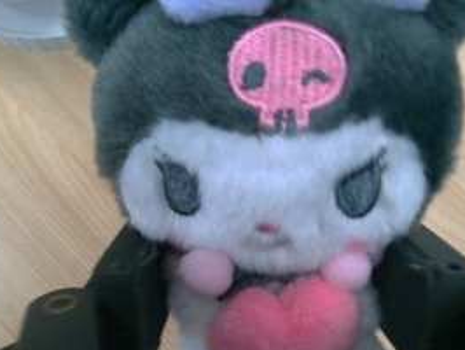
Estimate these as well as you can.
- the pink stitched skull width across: 1.8 cm.
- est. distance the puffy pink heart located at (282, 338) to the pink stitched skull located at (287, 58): 5.2 cm.
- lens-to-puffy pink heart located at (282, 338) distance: 7.6 cm.
